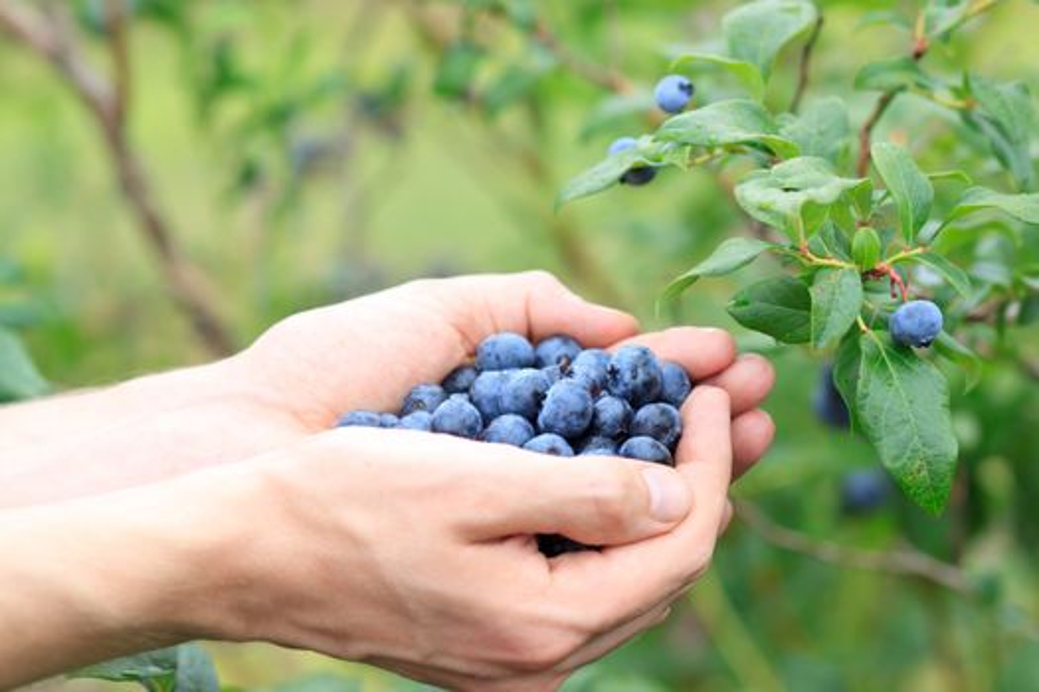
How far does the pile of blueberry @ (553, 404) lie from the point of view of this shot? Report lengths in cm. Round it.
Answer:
52 centimetres.
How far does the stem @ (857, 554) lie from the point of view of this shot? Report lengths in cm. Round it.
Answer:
73 centimetres.
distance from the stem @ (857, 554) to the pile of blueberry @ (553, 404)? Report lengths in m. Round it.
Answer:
0.25 metres.
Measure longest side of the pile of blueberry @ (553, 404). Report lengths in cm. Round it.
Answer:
8 centimetres.
